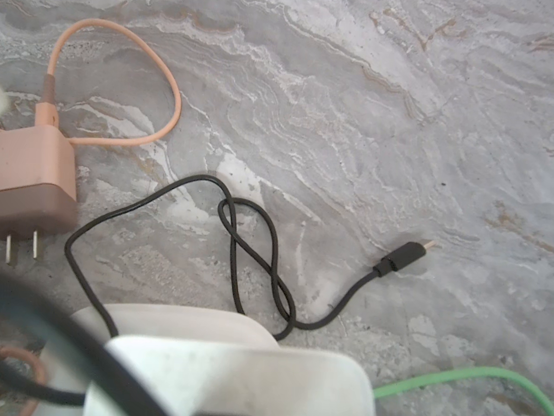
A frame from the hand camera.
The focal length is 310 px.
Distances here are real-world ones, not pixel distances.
The distance from the point at (228, 259) to the point at (345, 125) is 10 cm.
Along the camera's viewing axis, the point at (284, 99) is 19 cm out.
As the crow flies, the point at (208, 163) to the point at (284, 99) is 6 cm.
The point at (319, 320) and the point at (389, 103) are 12 cm apart.
